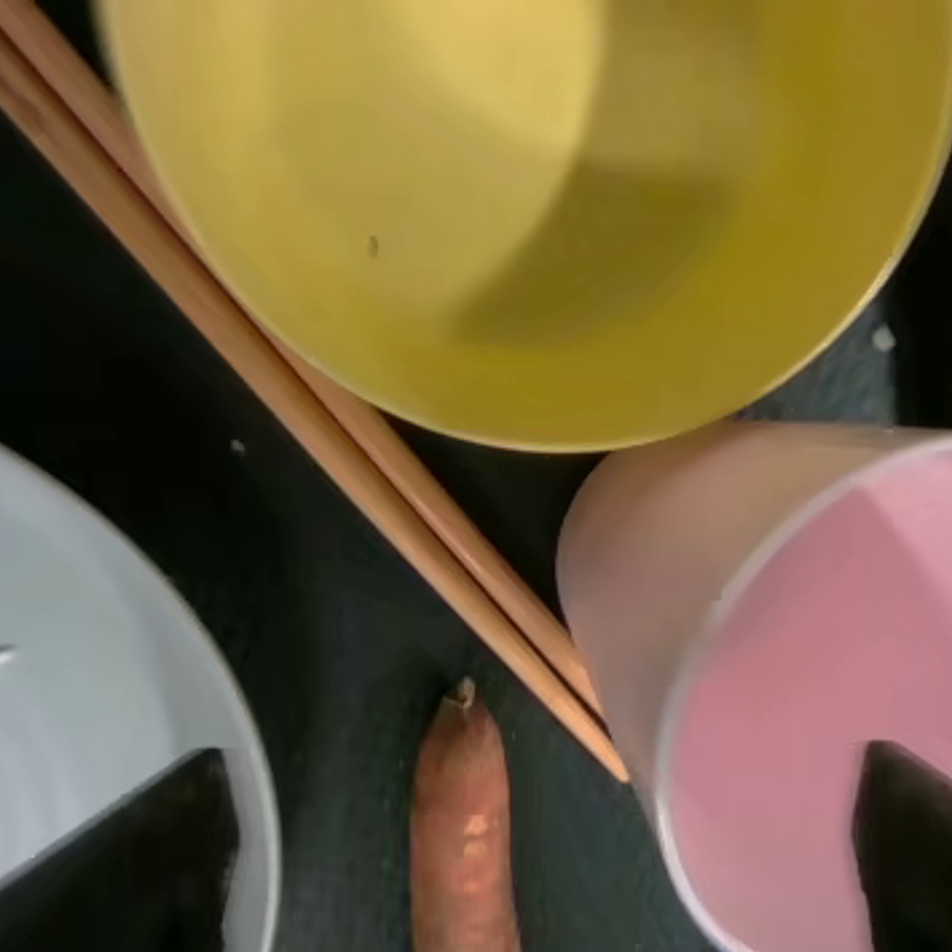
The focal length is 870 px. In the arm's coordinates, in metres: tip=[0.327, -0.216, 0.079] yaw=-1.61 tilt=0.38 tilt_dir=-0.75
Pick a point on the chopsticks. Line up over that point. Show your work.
Chopsticks: pixel (272, 403)
Going straight down, the gripper lands at: (440, 578)
Offset right in the picture ≈ -0.031 m
Offset up in the picture ≈ 0.036 m
Picture right, in the arm's axes = (cos(yaw), sin(yaw)) = (cos(-1.61), sin(-1.61)) = (-0.039, -0.999)
Picture up, in the arm's axes = (-sin(yaw), cos(yaw)) = (0.999, -0.039)
Move = offset right · picture right + offset up · picture up = -0.031 · (-0.039, -0.999) + 0.036 · (0.999, -0.039) = (0.037, 0.030) m
Target = tip + move = (0.327, -0.216) + (0.037, 0.030) = (0.364, -0.186) m
Length of the move = √(0.037² + 0.030²) = 0.048 m
Lined up before the move (within 0.02 m)? 0.048 ≥ 0.02, so no
